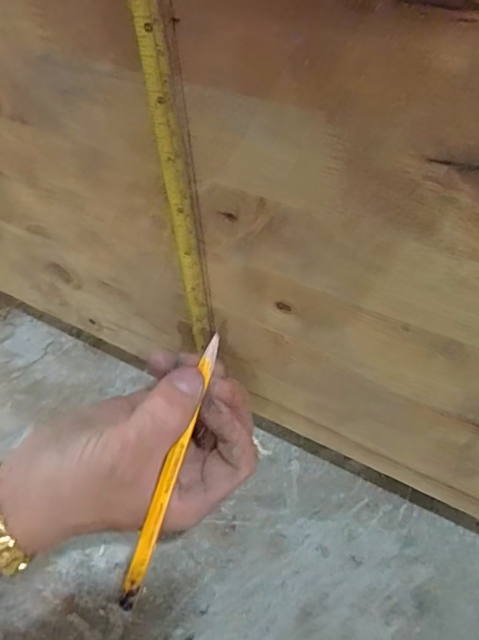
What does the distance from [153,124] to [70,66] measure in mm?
43

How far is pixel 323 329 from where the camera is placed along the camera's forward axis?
238 millimetres

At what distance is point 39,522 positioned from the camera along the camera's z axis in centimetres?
22.6

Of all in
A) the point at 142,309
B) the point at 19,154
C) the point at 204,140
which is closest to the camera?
the point at 204,140

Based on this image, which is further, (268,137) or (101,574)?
(101,574)

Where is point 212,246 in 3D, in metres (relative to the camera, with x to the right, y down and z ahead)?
(-0.013, -0.034, 0.239)

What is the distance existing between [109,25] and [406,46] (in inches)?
4.21

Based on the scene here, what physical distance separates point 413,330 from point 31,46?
19.6 centimetres

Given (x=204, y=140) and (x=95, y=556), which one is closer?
(x=204, y=140)

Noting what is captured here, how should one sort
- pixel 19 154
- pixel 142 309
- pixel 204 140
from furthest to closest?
pixel 142 309
pixel 19 154
pixel 204 140

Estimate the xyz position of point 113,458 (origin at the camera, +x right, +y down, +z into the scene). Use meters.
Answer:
(-0.054, 0.059, 0.219)

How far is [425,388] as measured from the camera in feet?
0.754

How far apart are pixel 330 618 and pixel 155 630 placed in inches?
3.64

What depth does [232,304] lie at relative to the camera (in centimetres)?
26.1

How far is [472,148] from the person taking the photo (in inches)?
5.81

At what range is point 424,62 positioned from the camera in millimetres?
139

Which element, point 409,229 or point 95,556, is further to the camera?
point 95,556

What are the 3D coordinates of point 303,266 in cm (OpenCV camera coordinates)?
(2.7, -2.3, 21.7)

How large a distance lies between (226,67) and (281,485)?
0.790ft

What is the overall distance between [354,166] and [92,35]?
11.0 centimetres

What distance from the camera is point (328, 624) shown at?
0.884 ft

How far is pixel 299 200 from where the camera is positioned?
7.66 inches

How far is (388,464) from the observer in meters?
0.290
